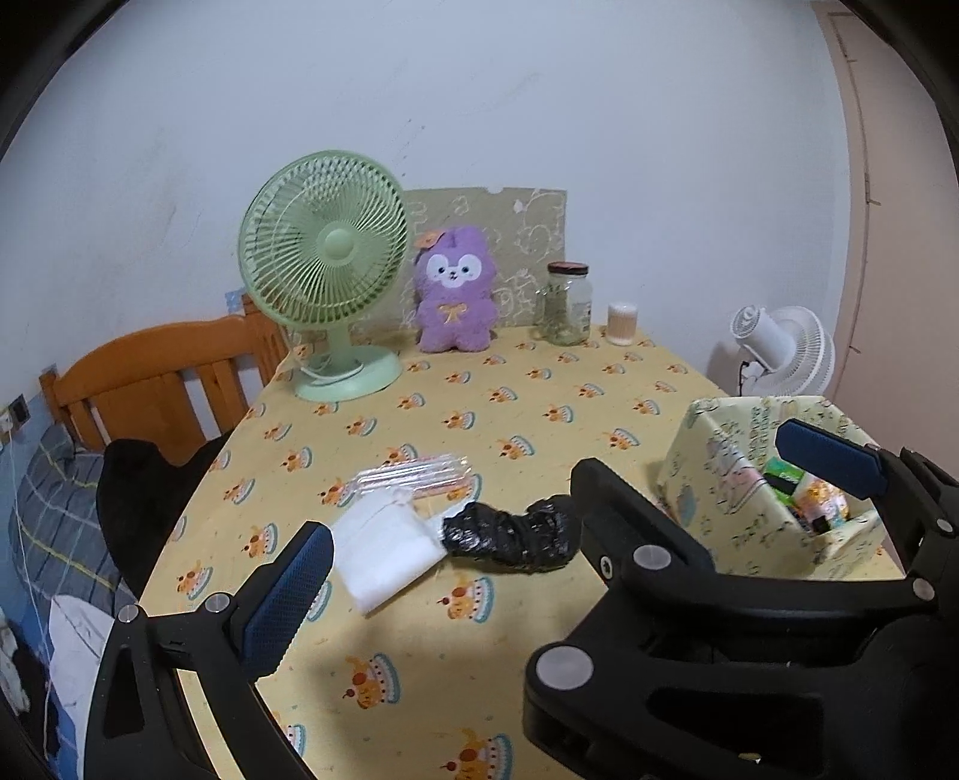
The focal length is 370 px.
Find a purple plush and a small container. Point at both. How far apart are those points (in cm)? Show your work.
Purple plush: pixel (454, 272), depth ≈ 57.2 cm
Small container: pixel (564, 302), depth ≈ 59.5 cm
Offset in the image plane ≈ 18.9 cm
Depth offset = 59.5 - 57.2 = 2.3 cm
Total distance = √(offset in the image plane² + depth offset²) = √(18.9² + 2.3²) = 19.0 cm
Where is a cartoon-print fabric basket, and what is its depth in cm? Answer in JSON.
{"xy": [711, 483], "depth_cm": 21.9}
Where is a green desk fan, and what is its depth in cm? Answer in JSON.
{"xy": [324, 228], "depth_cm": 33.5}
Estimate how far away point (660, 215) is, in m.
0.635
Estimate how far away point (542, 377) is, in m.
0.523
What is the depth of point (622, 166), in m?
0.574
